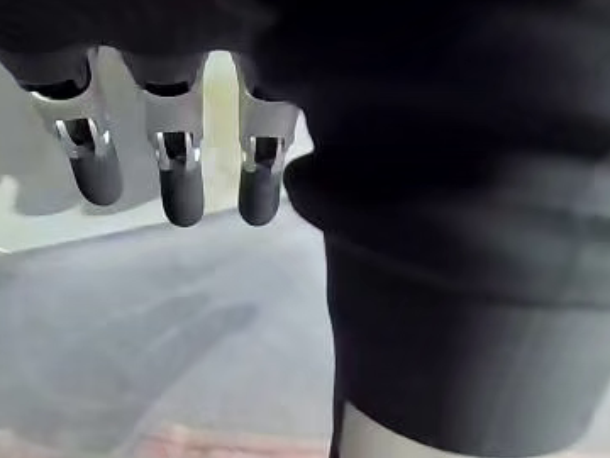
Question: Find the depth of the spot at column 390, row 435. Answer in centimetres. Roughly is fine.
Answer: 7 centimetres

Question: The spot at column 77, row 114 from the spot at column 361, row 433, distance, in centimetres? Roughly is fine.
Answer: 10 centimetres

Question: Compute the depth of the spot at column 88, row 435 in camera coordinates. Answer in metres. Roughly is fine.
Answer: 0.17 metres

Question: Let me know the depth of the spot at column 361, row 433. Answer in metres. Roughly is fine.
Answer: 0.07 metres

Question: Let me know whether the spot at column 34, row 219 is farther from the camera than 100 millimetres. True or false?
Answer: true

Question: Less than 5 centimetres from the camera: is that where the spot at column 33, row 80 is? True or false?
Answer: false

